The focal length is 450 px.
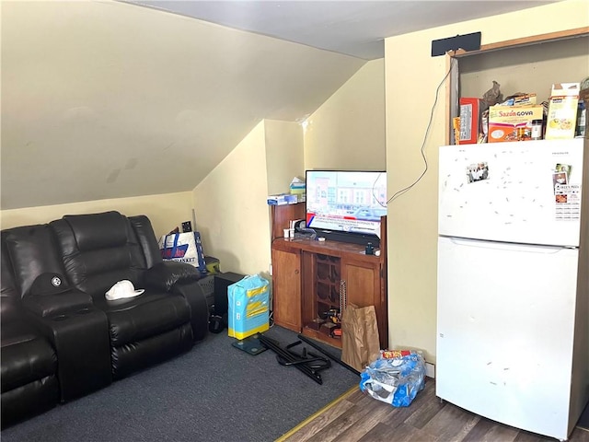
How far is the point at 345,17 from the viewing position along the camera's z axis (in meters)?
2.40

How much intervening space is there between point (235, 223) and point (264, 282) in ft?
2.52

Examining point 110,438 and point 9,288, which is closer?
point 110,438

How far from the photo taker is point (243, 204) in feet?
13.3

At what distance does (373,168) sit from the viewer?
3730mm

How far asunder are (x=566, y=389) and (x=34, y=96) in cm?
315

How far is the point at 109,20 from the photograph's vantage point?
7.30ft

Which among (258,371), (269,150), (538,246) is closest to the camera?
(538,246)

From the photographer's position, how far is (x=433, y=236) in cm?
273

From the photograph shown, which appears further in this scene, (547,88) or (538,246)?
(547,88)

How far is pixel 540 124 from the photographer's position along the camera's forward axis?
220cm

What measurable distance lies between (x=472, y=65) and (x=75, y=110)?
2472 mm

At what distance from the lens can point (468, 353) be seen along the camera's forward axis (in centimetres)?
240

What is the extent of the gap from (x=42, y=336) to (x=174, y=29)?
190cm

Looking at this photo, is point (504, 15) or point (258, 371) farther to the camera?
point (258, 371)

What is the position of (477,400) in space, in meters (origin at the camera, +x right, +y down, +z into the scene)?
(0.97, 0.95, 2.39)

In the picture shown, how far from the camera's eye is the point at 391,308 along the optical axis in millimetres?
3004

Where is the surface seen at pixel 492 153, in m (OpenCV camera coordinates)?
(0.98, -0.33, 2.22)

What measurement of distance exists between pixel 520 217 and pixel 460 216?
0.29 metres

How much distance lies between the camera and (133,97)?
9.43 ft

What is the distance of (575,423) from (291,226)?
236 cm

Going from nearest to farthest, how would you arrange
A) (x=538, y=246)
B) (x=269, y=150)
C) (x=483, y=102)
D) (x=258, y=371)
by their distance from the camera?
(x=538, y=246)
(x=483, y=102)
(x=258, y=371)
(x=269, y=150)

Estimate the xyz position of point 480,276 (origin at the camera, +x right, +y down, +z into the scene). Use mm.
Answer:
(960, 287, 2311)
